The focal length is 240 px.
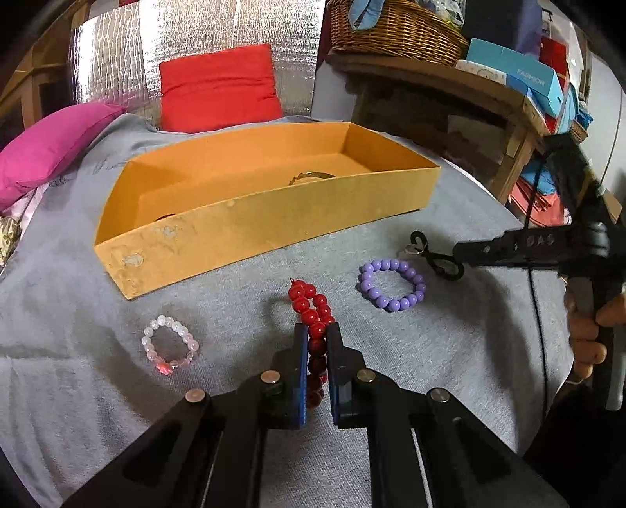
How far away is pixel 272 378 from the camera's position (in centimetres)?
7.6

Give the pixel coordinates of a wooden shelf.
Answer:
[450, 78]

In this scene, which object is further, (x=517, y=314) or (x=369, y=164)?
(x=369, y=164)

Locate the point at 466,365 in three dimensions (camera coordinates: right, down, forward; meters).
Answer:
(0.118, 0.075, 0.146)

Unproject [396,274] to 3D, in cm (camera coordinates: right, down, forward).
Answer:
(7.4, 0.6, 20.4)

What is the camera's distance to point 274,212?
18.3cm

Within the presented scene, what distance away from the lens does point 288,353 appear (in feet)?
0.31

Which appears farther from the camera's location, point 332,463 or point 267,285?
point 267,285

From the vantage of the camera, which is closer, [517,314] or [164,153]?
[517,314]

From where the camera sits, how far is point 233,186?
0.942 feet

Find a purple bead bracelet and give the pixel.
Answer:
[391, 285]

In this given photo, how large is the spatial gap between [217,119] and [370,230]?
616 mm

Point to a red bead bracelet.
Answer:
(311,309)

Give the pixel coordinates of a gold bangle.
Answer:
(311, 175)

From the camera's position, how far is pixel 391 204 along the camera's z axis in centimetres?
24.9

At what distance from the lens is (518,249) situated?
0.426 ft

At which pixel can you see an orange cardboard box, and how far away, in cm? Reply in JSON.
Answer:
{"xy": [274, 219], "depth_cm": 18.7}

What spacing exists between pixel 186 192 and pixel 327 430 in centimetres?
30.8

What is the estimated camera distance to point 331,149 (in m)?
0.38

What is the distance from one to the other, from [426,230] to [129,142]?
0.59 m

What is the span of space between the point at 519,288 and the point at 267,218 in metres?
0.30

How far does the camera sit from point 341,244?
0.23 meters
